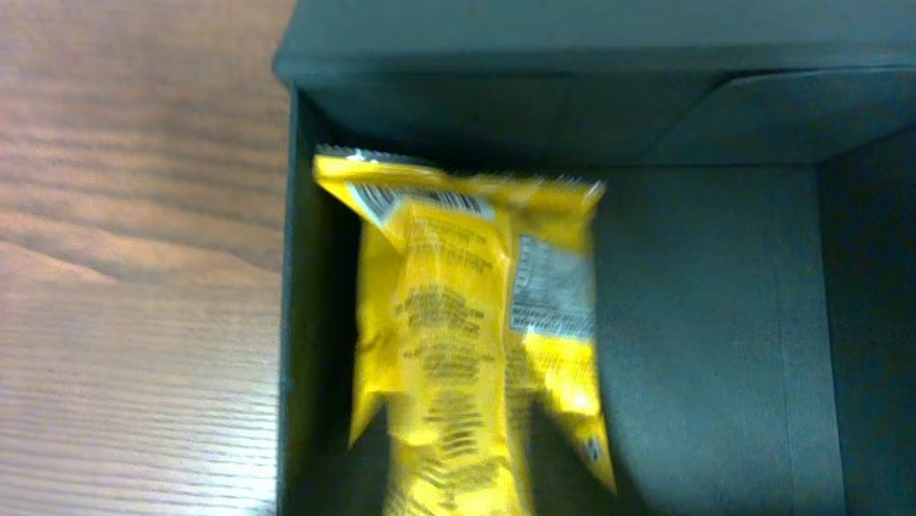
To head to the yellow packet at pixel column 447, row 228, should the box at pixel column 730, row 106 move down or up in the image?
down
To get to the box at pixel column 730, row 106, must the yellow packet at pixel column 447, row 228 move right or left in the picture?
right
